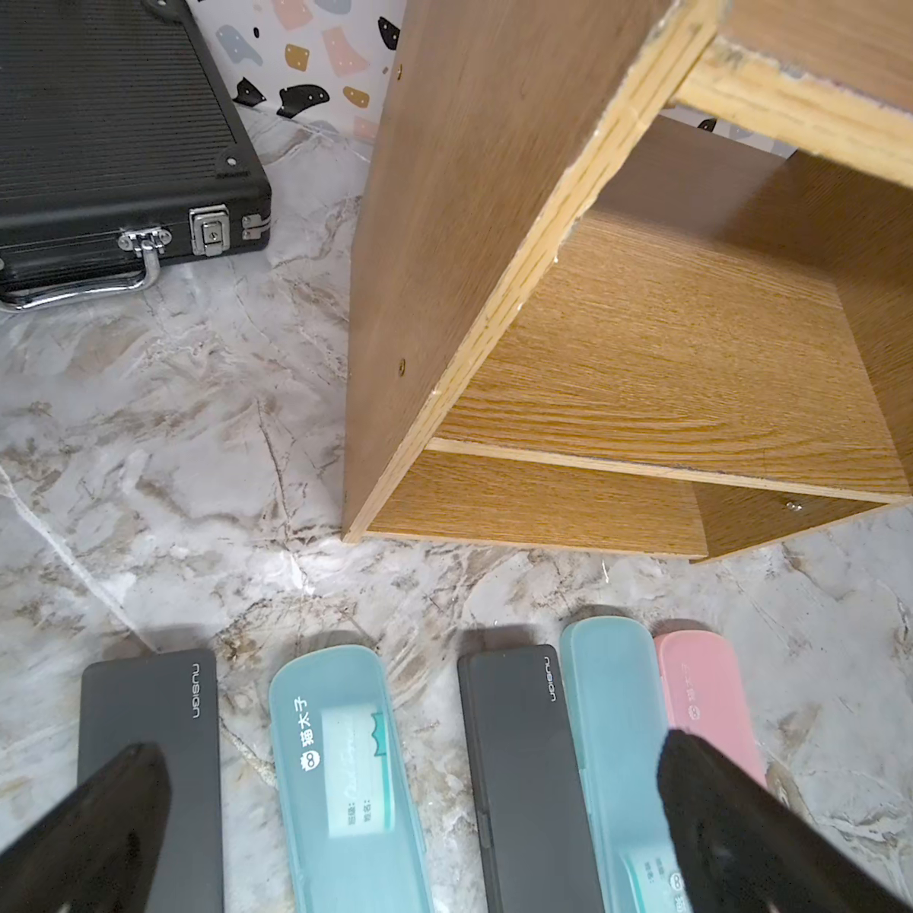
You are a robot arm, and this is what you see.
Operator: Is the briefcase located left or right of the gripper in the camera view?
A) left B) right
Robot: A
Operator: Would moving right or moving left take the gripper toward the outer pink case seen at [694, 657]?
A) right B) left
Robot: A
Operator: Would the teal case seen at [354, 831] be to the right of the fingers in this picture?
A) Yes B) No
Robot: B
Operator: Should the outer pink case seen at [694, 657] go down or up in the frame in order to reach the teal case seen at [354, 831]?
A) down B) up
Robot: A
